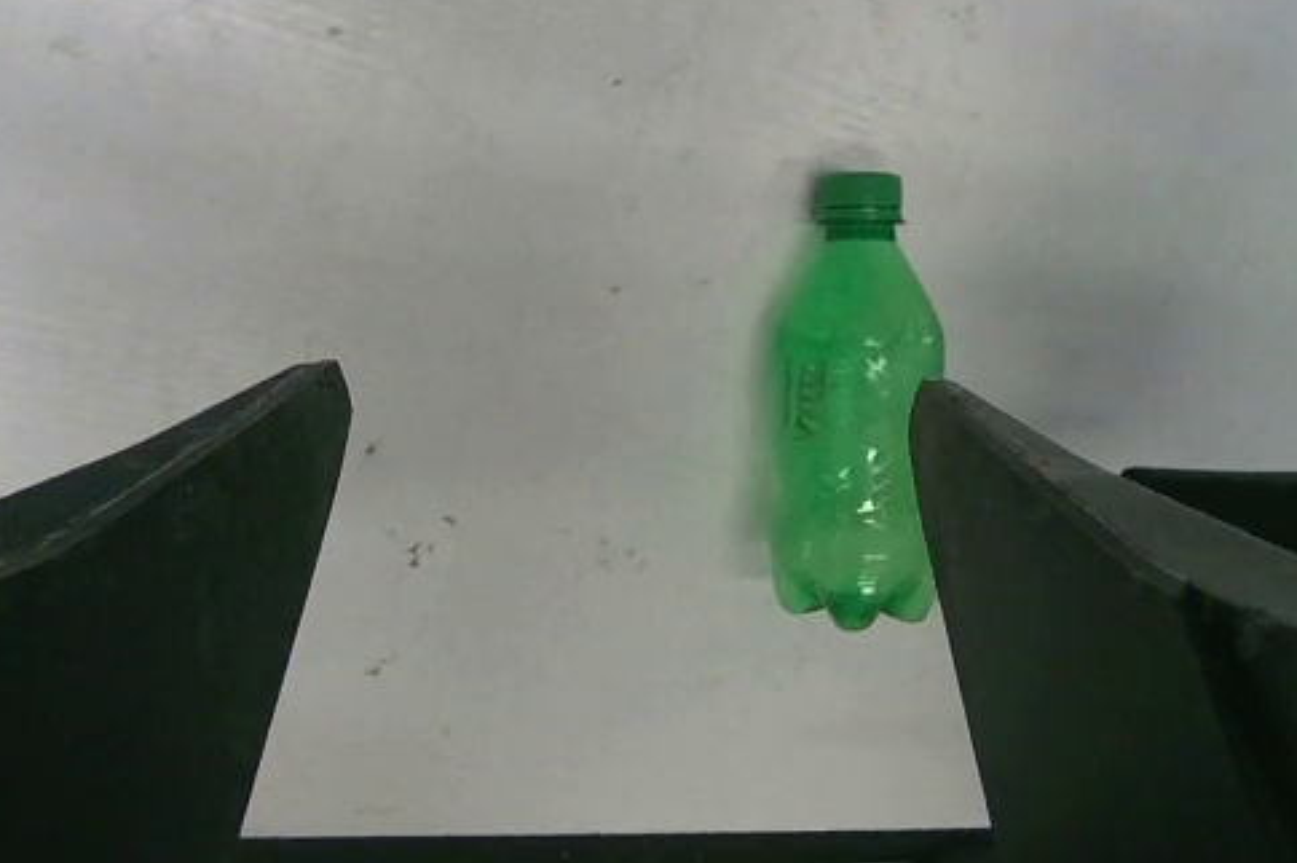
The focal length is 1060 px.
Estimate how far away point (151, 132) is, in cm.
30.0
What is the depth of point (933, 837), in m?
0.50
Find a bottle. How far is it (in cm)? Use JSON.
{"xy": [858, 344], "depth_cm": 36.1}
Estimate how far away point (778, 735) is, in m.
0.44
